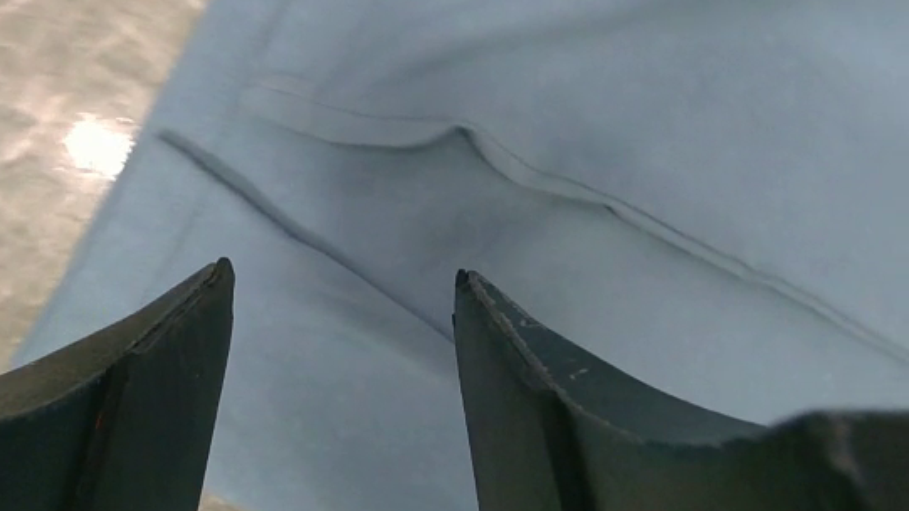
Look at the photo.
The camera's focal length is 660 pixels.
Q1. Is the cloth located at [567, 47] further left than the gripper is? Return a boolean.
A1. false

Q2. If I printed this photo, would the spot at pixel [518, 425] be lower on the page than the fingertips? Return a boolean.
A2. True.

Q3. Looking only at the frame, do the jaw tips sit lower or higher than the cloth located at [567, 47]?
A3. The jaw tips are lower in the frame.

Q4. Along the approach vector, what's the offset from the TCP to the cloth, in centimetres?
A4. To be level with the cloth, the gripper must still advance 8.7 centimeters.

